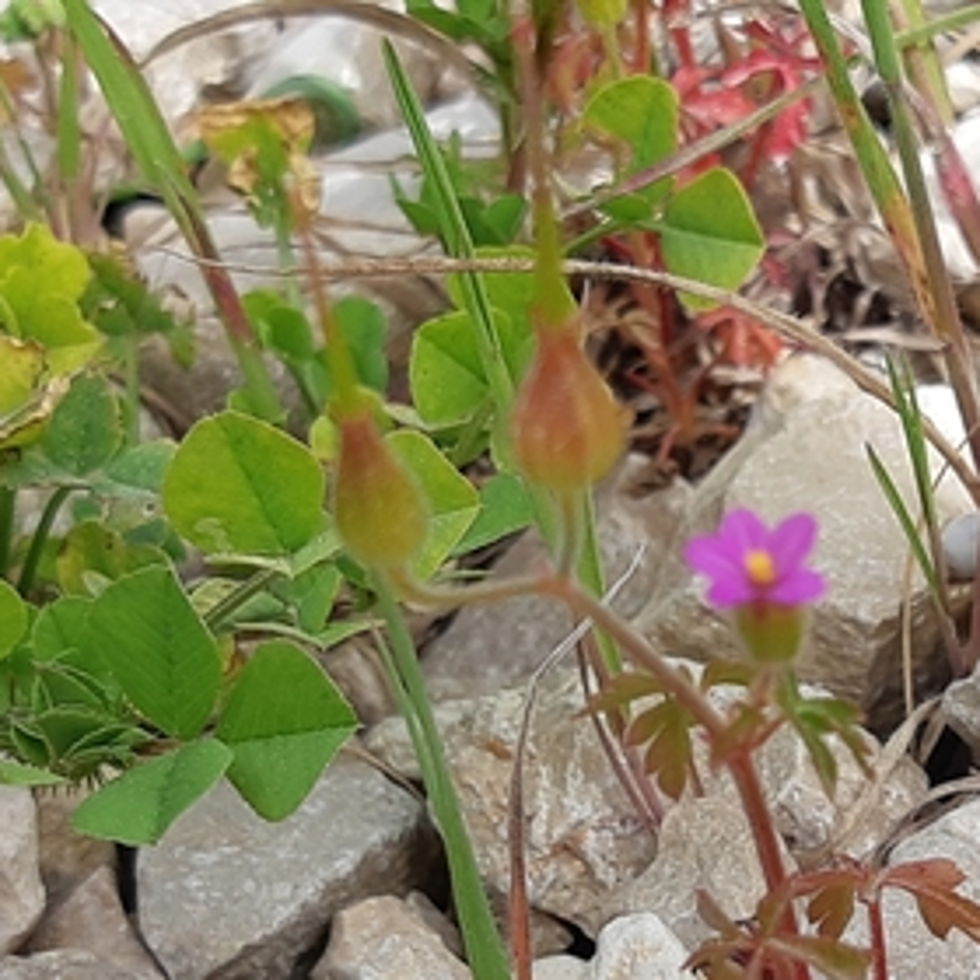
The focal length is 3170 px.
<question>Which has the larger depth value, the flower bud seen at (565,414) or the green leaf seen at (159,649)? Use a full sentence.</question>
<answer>Of the two, the flower bud seen at (565,414) and the green leaf seen at (159,649), the farther is the green leaf.</answer>
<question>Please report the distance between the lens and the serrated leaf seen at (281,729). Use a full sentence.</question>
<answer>The depth of the serrated leaf seen at (281,729) is 27 cm.</answer>
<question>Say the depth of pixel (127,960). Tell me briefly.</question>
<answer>Pixel (127,960) has a depth from the camera of 30 cm.</answer>
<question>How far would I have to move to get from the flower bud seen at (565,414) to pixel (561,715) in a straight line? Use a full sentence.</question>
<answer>The flower bud seen at (565,414) and pixel (561,715) are 12 cm apart.</answer>
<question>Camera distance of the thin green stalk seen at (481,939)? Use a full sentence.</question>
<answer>From the viewpoint of this photo, the thin green stalk seen at (481,939) is 25 cm away.</answer>
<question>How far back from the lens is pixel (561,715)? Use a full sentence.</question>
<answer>Seen from the camera, pixel (561,715) lies at a depth of 32 cm.</answer>
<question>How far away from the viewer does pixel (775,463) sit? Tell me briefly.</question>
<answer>Pixel (775,463) is at a depth of 34 cm.</answer>
